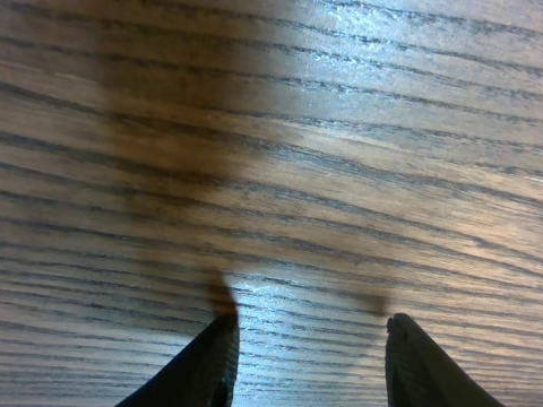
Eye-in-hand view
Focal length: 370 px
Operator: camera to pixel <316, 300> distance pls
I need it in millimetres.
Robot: ~97mm.
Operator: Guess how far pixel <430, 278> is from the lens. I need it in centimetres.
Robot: ~9.8cm.
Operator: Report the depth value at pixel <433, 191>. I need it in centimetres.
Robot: ~8.8cm.
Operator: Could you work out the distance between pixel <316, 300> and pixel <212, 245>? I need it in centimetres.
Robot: ~3.1cm.
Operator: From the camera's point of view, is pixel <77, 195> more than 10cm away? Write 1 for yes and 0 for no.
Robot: 0
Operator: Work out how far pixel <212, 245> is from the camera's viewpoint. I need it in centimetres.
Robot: ~8.8cm.
